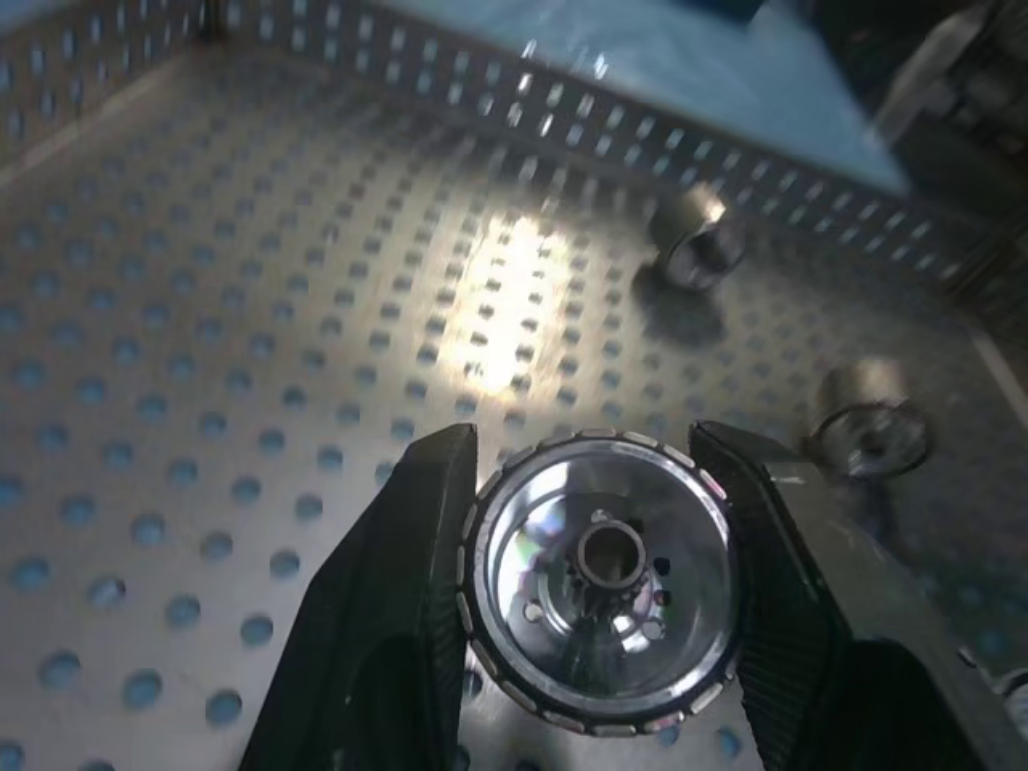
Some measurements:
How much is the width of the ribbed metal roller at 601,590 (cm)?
3.6 centimeters.
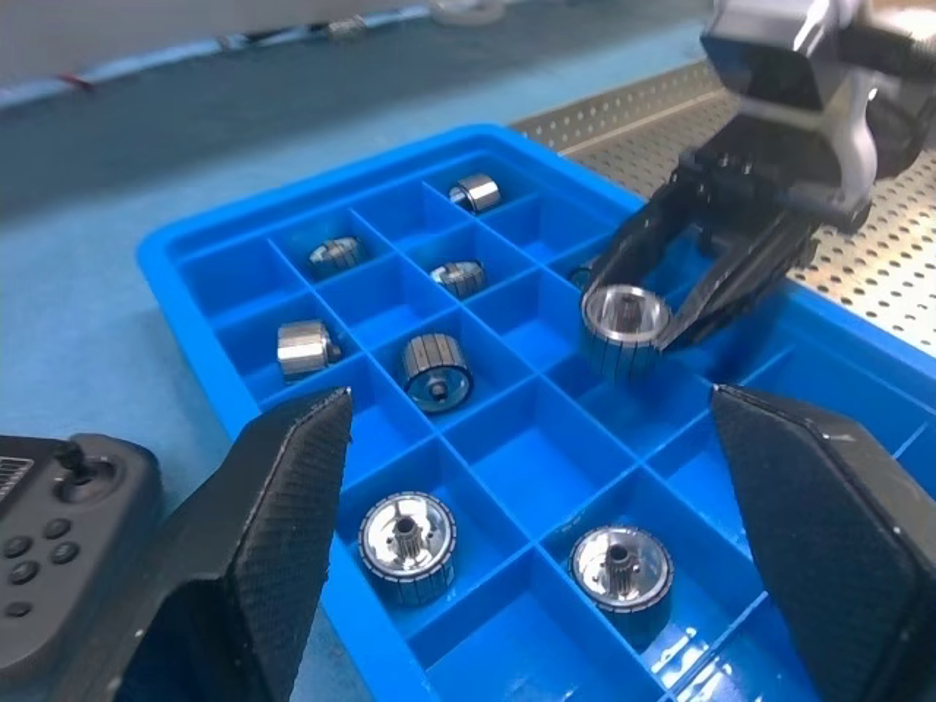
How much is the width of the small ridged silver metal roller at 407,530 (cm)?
3.3 centimeters.
